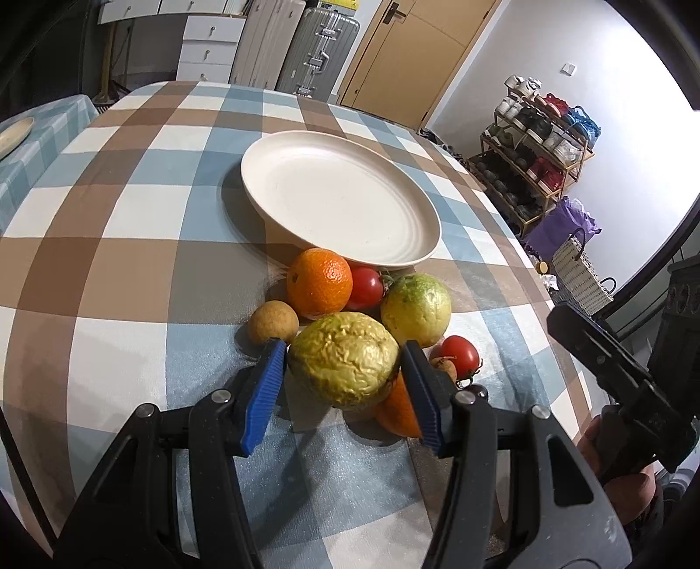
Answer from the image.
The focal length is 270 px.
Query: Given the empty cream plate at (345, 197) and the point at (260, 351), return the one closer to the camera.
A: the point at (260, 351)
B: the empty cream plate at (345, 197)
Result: A
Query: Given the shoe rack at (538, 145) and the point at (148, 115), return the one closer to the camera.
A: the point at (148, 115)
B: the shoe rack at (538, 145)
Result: A
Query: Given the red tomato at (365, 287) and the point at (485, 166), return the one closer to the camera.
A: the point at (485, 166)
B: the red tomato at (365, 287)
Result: B
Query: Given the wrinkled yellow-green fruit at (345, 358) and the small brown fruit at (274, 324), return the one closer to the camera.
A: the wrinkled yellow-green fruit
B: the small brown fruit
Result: A
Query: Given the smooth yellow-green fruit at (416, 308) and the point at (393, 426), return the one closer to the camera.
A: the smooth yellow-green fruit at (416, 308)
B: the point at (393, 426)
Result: B
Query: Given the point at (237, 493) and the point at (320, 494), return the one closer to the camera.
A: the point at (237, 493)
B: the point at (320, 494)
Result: A
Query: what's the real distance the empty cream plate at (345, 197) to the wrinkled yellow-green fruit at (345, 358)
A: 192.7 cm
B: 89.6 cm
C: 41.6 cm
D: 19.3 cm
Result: D
